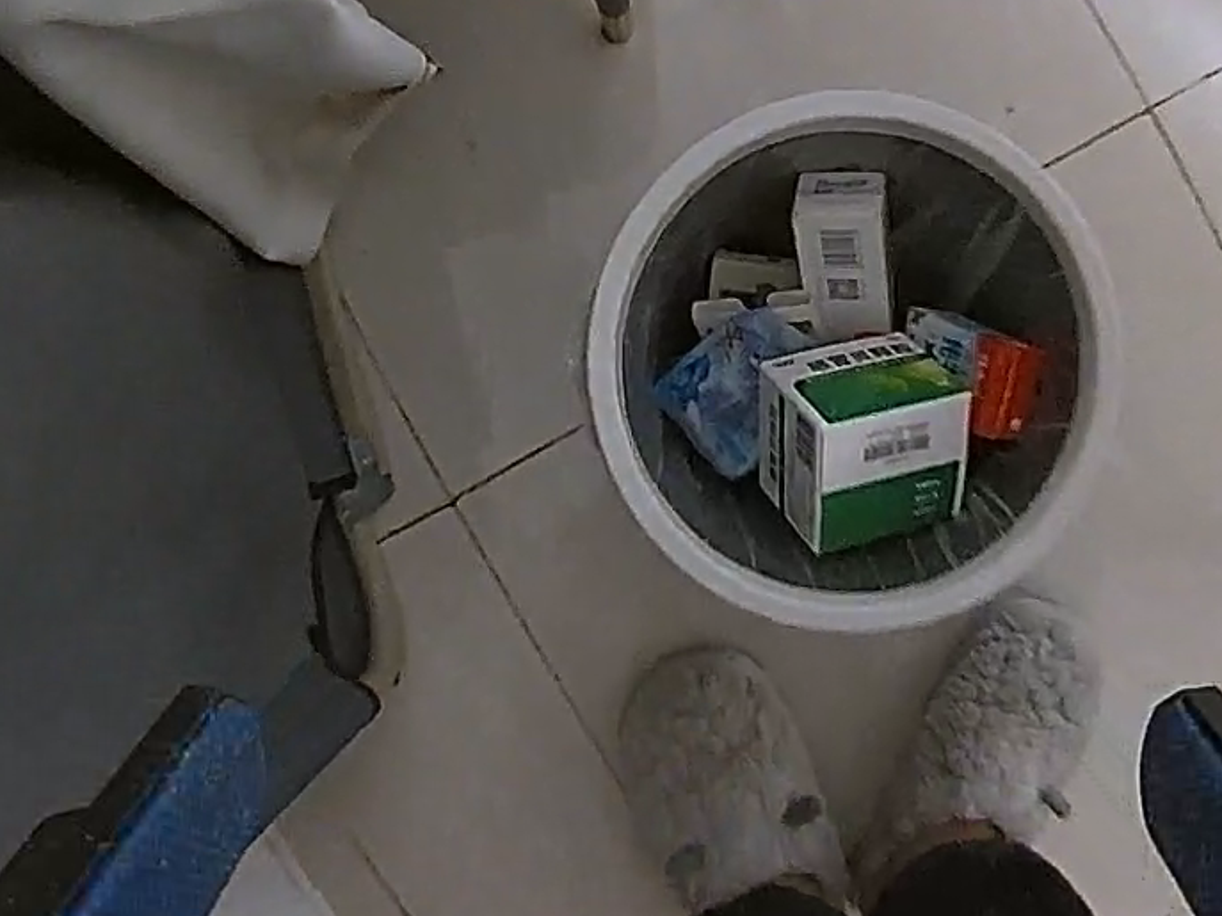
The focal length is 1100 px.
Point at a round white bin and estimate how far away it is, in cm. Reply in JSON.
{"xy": [988, 237], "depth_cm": 54.3}
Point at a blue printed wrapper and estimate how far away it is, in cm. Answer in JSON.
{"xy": [710, 388], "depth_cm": 59.1}
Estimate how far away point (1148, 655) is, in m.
0.764
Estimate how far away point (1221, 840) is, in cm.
8.9
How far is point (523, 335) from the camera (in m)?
0.747
